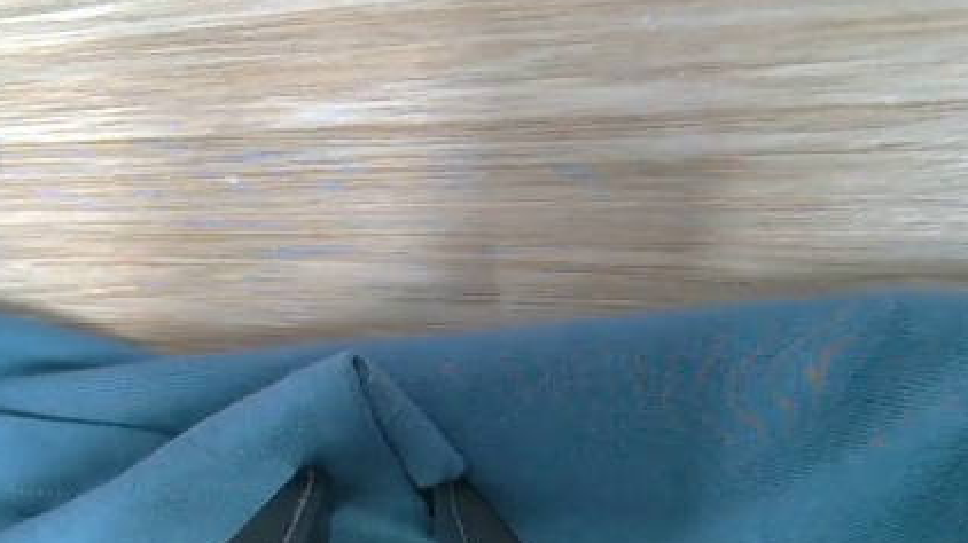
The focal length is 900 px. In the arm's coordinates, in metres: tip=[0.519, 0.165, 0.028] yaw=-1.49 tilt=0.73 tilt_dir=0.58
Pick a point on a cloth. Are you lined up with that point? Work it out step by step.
Cloth: pixel (898, 459)
Spot straight below the gripper: (376, 498)
Error right in the image ≈ 0.075 m
Error up in the image ≈ 0.017 m
Image right, in the arm's axes = (cos(yaw), sin(yaw)) = (cos(-1.49), sin(-1.49)) = (0.081, -0.997)
Image up, in the arm's axes = (-sin(yaw), cos(yaw)) = (0.997, 0.081)
Move = error right × image right + error up × image up = 0.075 × (0.081, -0.997) + 0.017 × (0.997, 0.081) = (0.023, -0.073) m
Target = tip + move = (0.519, 0.165) + (0.023, -0.073) = (0.542, 0.092) m
Distance to move = √(0.023² + (-0.073)²) = 0.077 m
Lined up (within 0.02 m)? 0.077 ≥ 0.02, so no
